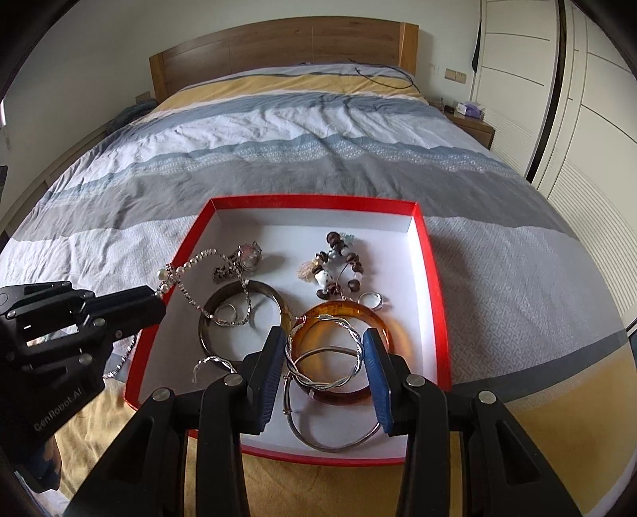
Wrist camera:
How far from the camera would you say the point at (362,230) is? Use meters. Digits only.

0.235

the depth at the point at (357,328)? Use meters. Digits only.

0.178

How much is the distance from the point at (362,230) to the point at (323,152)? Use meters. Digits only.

0.212

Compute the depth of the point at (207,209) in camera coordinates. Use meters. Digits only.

0.221

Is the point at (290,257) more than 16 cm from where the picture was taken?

yes

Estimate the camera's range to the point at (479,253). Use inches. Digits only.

8.7

